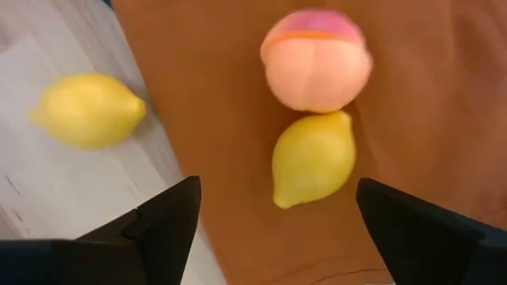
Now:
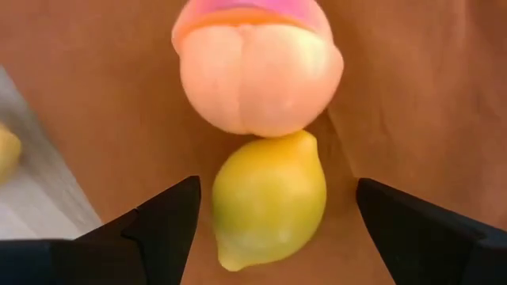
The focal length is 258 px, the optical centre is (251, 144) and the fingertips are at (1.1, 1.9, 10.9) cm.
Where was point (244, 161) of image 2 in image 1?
[302, 128]
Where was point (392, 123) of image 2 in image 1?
[400, 113]
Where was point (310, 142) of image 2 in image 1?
[346, 118]
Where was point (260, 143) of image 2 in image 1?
[311, 119]
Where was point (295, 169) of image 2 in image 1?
[335, 135]
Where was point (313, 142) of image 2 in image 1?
[348, 118]
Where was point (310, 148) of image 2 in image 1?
[346, 122]
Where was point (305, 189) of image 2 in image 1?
[340, 151]
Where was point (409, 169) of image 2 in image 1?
[413, 148]
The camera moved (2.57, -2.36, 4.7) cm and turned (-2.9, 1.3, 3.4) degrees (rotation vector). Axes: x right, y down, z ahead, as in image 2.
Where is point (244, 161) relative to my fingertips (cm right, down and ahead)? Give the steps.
Same point in image 1: (302, 128)
Lens distortion: small
Corrected for the turn = (302, 128) rotated by (2.9, -1.3, -3.4) degrees = (295, 112)
Disparity in x = 295 - 244 = 51 px
Pixels from centre = 295 - 251 = 44 px
Depth = (focal length * move right - pixels from centre * move ahead) / disparity = (258 * 2.57 - 44 * 4.7) / 51 = (663.06 - 206.8) / 51 = 456.26 / 51 = 8.9 cm
Right of the camera = (x - centre x) * depth / focal length = (244 - 251) * 8.9 / 258 = -0.2 cm
Down from the camera = (y - centre y) * depth / focal length = (161 - 144) * 8.9 / 258 = 0.6 cm
From the fingertips = (right, down, depth) - fingertips = (-0.2, 0.6, 8.9) - (1.1, 1.9, 10.9) = (-1.3, -1.3, -2.0) cm
Between the fingers? no
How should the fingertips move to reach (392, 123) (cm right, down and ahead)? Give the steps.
Same point in image 1: (400, 113)
Lens distortion: small
Corrected for the turn = (400, 113) rotated by (2.9, -1.3, -3.4) degrees = (391, 92)
Disparity in y = 92 - 123 = -31 px
Pixels from centre = 92 - 144 = -52 px
Depth = (focal length * move down - pixels from centre * move ahead) / disparity = (258 * (-2.36) - (-52) * 4.7) / (-31) = (-608.88 - (-244.4)) / (-31) = -364.48 / (-31) = 11.8 cm
Right of the camera = (x - centre x) * depth / focal length = (392 - 251) * 11.8 / 258 = 6.4 cm
Down from the camera = (y - centre y) * depth / focal length = (123 - 144) * 11.8 / 258 = -1.0 cm
From the fingertips = (right, down, depth) - fingertips = (6.4, -1.0, 11.8) - (1.1, 1.9, 10.9) = (5.3, -2.9, 0.9) cm
Between the fingers? no
